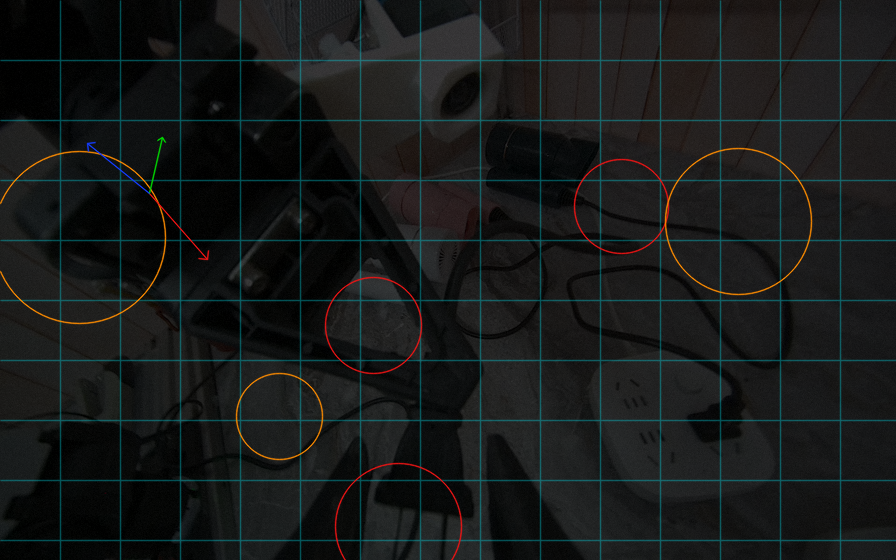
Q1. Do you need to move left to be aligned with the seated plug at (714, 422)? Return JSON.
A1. {"value": false}

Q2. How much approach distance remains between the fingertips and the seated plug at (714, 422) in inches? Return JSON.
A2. {"value_in": 3.6}

